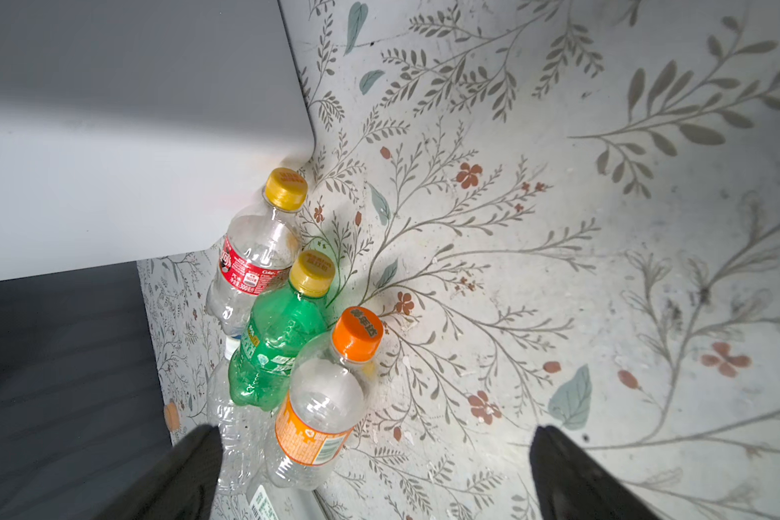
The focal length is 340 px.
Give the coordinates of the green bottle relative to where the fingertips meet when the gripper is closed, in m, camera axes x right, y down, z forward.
(-0.066, -0.003, 0.153)

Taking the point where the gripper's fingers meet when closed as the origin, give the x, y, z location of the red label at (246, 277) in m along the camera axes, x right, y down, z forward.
(-0.104, -0.031, 0.176)

